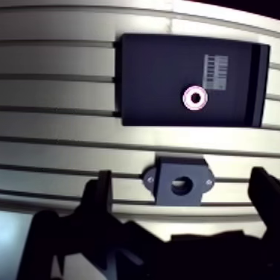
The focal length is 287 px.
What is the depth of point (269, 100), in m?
0.415
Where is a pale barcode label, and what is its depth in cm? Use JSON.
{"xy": [216, 73], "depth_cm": 39.1}
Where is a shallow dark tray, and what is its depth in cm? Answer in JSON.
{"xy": [152, 81], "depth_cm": 39.4}
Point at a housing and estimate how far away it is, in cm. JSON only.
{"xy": [180, 182], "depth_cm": 46.1}
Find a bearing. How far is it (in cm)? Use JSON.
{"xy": [195, 97], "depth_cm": 40.2}
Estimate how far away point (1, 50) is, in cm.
37.2
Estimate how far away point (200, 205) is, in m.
0.486
